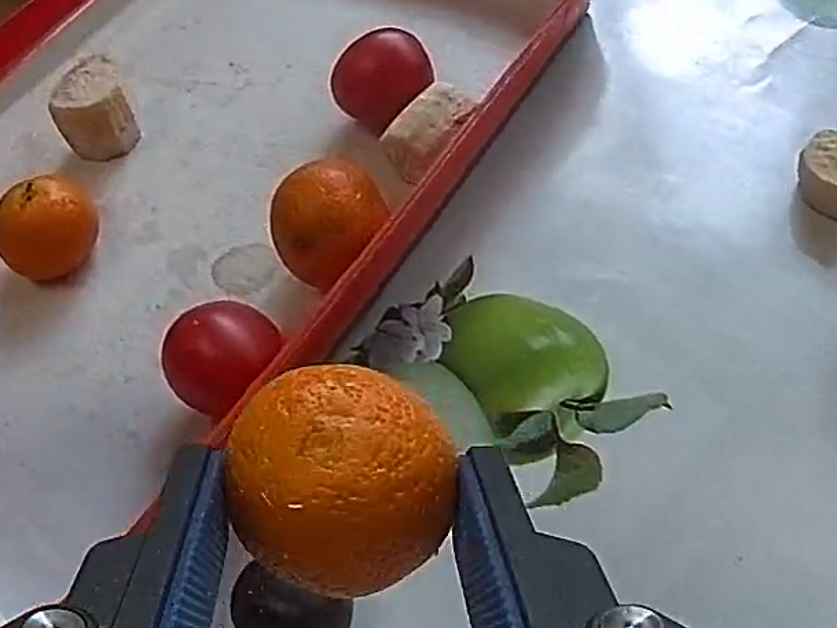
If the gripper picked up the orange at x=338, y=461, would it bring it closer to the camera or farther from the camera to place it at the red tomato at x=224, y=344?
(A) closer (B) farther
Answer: B
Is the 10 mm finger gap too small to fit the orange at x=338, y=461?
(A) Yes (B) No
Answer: A
